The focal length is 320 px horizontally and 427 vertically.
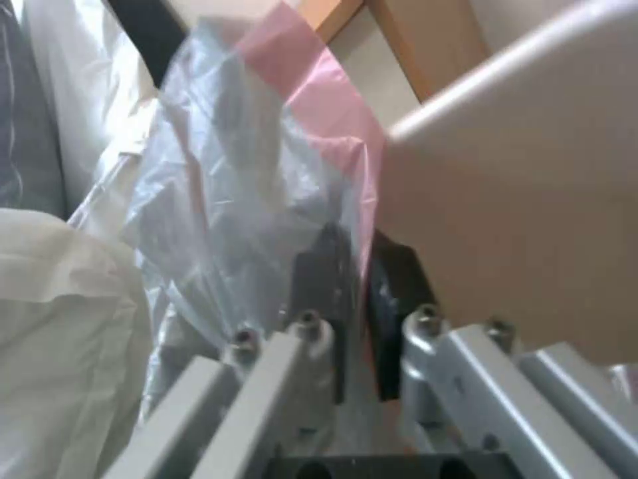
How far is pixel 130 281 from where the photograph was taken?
0.453 m

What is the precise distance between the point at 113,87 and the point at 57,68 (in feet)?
0.302

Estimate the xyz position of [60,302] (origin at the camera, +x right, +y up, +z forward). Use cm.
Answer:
(-30.1, -5.5, 36.8)

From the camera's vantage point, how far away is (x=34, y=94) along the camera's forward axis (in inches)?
22.00

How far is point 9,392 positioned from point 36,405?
1.08 inches

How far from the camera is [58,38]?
0.577 m

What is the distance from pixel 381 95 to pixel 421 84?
0.037 m

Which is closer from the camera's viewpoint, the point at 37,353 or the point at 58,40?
the point at 37,353

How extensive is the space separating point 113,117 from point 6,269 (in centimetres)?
34.5

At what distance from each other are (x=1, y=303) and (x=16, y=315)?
1.9cm

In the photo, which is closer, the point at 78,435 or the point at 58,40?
the point at 78,435

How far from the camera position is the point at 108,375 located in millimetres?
417

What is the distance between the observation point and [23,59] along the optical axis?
1.803 ft

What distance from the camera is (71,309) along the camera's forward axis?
1.249ft

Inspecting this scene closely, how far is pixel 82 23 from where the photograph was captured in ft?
1.931

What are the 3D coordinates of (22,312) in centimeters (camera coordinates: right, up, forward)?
(-32.2, -5.9, 34.4)

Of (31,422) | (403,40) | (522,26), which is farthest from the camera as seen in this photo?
(522,26)

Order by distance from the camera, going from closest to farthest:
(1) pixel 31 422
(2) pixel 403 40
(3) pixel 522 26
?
(2) pixel 403 40, (1) pixel 31 422, (3) pixel 522 26

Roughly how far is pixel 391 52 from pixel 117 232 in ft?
1.511

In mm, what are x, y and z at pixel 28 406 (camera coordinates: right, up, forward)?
(-327, -140, 356)

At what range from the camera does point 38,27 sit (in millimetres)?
566

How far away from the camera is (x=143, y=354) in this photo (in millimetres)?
459

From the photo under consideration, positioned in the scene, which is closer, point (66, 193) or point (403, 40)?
point (403, 40)
